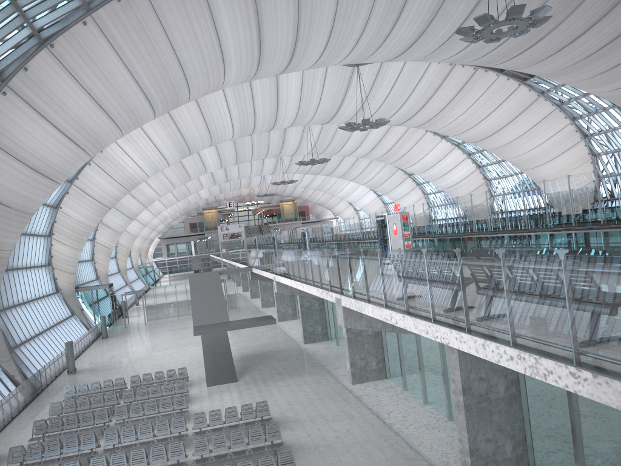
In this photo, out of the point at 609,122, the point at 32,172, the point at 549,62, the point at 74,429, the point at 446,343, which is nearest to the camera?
the point at 446,343

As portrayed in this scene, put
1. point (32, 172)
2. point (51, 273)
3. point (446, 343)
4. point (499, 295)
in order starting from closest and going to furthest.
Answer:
point (499, 295)
point (446, 343)
point (32, 172)
point (51, 273)

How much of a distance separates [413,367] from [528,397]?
7214 mm

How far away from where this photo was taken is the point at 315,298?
3275 cm

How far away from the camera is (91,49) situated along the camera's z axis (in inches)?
890

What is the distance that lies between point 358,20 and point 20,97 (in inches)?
648

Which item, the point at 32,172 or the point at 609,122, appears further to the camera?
the point at 609,122

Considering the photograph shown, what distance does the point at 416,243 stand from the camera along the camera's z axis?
63.8 feet

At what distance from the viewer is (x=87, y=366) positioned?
108 feet

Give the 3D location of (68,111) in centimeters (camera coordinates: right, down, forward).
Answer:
(-1093, -547, 2432)

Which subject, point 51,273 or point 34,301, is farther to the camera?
point 51,273

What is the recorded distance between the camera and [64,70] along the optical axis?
2268cm

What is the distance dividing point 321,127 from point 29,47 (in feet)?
143

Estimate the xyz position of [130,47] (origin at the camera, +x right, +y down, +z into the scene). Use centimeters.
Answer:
(-785, -812, 2349)

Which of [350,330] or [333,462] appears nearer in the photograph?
[333,462]

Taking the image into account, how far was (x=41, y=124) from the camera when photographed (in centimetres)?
2384

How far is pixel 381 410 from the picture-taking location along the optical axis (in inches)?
757

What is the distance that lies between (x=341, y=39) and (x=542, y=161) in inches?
1255

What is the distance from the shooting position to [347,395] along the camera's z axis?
21055 millimetres

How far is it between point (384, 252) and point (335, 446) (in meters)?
9.32

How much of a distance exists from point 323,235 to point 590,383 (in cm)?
3450

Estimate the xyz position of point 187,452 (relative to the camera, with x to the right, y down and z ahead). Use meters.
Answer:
(-3.91, 6.99, 17.14)

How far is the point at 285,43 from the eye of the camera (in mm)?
27973
